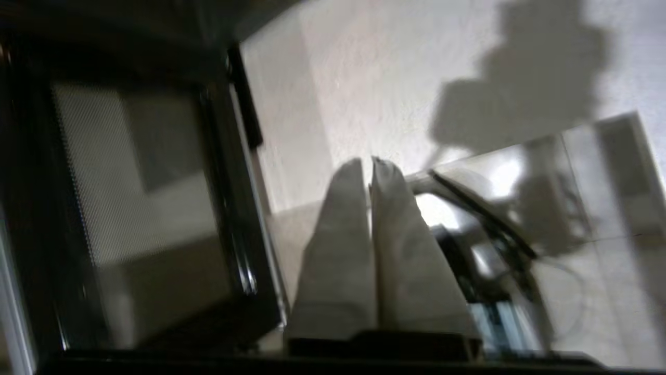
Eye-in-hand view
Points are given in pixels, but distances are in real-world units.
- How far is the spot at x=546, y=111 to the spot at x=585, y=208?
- Roughly 9.7 cm
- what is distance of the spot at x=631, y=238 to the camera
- Roughly 29.4 cm
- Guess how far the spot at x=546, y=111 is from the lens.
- Roughly 30.6 cm
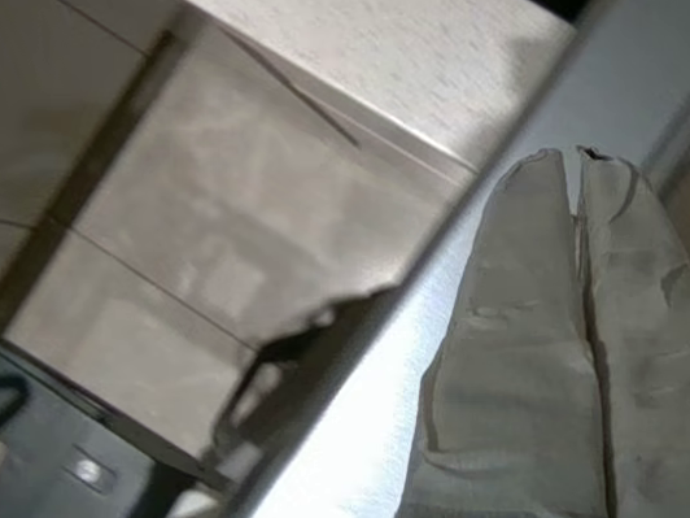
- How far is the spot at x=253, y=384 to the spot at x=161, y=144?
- Roughly 48.6 cm
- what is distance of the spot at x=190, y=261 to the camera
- Roughly 138.6 cm
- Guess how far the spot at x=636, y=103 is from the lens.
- Roughly 14.4 cm
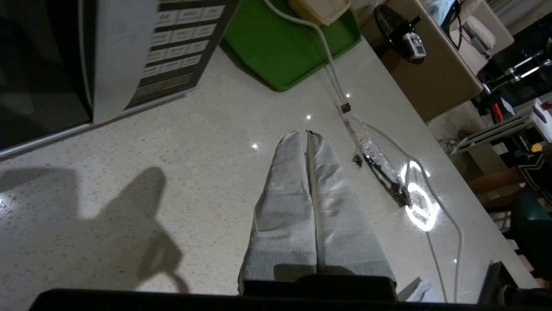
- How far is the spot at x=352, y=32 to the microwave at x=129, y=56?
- Roughly 56.8 cm
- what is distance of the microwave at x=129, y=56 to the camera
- Roughly 18.0 cm
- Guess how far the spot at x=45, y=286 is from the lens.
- Roughly 22.2 cm
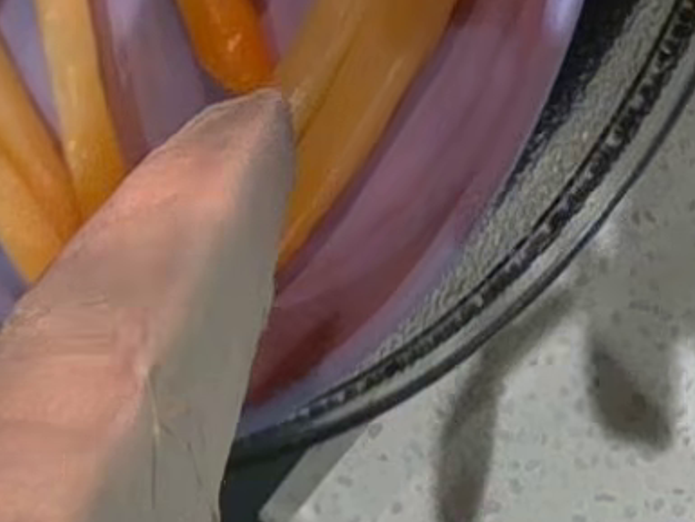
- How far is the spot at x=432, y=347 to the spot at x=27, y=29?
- Roughly 8.4 cm
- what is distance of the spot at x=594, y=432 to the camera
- Roughly 23.5 cm
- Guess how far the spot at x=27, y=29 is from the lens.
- Roughly 19.3 cm
